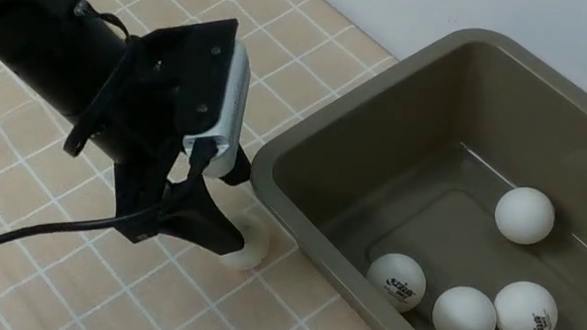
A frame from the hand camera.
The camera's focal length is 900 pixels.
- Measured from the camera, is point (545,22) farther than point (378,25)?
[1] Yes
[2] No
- [2]
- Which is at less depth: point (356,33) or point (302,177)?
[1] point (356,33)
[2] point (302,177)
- [2]
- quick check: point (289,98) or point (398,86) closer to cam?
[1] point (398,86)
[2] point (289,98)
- [1]
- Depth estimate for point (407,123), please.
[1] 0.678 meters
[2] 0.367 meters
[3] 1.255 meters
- [1]
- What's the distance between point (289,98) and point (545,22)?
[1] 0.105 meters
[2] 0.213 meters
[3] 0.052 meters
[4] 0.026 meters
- [2]
